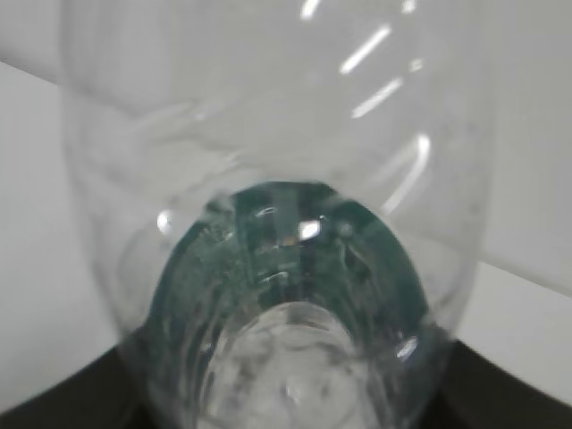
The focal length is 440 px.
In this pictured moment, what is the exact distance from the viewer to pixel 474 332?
451 millimetres

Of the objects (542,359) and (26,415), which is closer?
(26,415)

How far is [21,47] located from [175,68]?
44.9 centimetres

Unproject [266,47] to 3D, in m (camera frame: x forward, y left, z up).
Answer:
(0.363, 0.017, 0.124)

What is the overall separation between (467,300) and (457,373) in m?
0.454

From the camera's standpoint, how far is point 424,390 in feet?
0.234

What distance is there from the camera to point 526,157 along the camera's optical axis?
45.7 centimetres

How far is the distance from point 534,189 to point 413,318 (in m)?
0.452

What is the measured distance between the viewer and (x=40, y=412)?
6.2 centimetres

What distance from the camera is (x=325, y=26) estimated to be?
0.359 metres

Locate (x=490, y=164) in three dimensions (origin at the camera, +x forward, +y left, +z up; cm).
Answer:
(47.2, -21.6, 3.6)

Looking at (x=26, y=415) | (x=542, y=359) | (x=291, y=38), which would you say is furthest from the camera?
(x=542, y=359)

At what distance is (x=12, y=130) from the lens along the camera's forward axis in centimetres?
56.4

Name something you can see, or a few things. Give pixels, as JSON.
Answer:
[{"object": "bottle", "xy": [278, 223]}]

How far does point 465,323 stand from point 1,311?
43.6 centimetres

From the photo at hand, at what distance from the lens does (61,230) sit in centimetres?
45.5

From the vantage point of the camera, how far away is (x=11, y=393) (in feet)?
1.068

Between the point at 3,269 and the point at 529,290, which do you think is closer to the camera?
the point at 3,269
